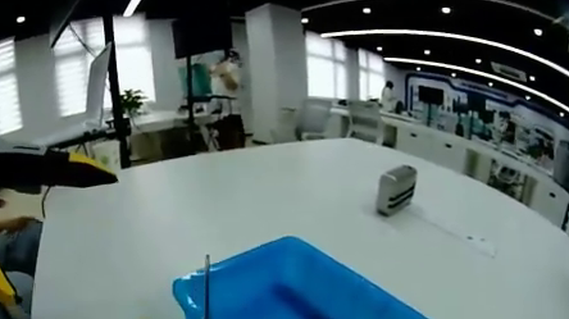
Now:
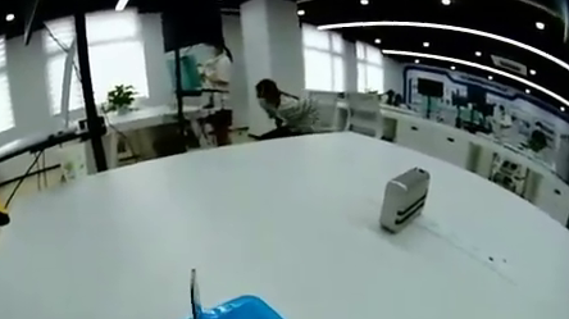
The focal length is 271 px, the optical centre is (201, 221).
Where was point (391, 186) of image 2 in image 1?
[384, 178]
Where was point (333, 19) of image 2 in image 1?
[336, 27]
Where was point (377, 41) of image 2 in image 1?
[379, 49]
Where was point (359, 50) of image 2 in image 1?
[361, 58]
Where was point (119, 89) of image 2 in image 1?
[128, 93]
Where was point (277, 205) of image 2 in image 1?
[292, 195]
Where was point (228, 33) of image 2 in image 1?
[238, 41]
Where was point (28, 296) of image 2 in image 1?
[93, 260]
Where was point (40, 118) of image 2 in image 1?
[49, 119]
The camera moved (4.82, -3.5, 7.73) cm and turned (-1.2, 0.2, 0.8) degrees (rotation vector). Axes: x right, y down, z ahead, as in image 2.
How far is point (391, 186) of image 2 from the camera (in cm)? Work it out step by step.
Same point in image 1: (384, 178)
Lens distortion: too large to triangulate
Depth by eye ≈ 27.2 cm
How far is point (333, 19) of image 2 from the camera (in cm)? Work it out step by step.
Same point in image 1: (336, 27)
Lens distortion: too large to triangulate
Depth by eye ≈ 349.3 cm
